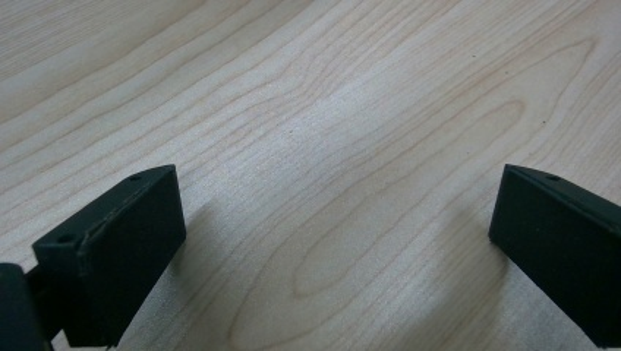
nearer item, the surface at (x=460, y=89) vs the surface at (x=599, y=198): The surface at (x=599, y=198)
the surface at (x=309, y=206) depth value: 3.3 inches
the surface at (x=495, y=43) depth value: 4.3 inches
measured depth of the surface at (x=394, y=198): 3.3 inches
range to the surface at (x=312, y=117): 3.7 inches
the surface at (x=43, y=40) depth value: 4.2 inches
